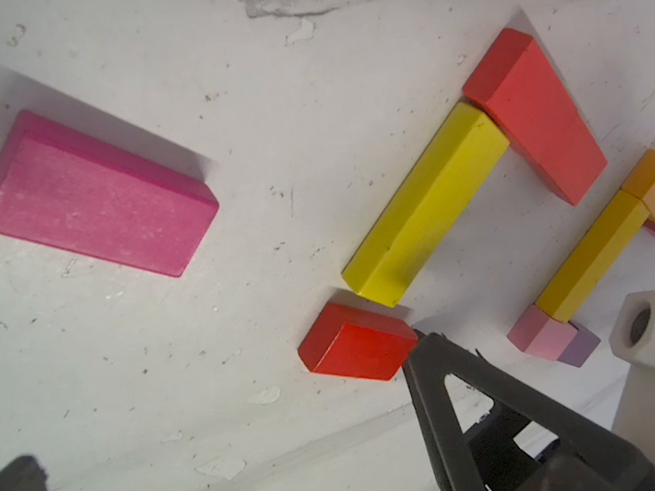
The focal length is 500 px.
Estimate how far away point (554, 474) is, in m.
0.094
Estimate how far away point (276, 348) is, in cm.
23.2
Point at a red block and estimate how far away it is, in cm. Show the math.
Location: (513, 85)
Edges: (511, 143), (567, 92)
Size in pixels = sqrt((567 - 511)**2 + (143 - 92)**2) = 76 px
True size ~ 3.4 cm
Depth = focal length * true size / size in pixels = 500 * 3.4 / 76 = 22.4 cm
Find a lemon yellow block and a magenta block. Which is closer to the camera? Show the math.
Lemon yellow block: at (443, 181), depth ~ 21.1 cm
Magenta block: at (71, 194), depth ~ 13.5 cm
Compare the depths: 13.5 < 21.1
Closer: magenta block
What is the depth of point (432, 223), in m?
0.221
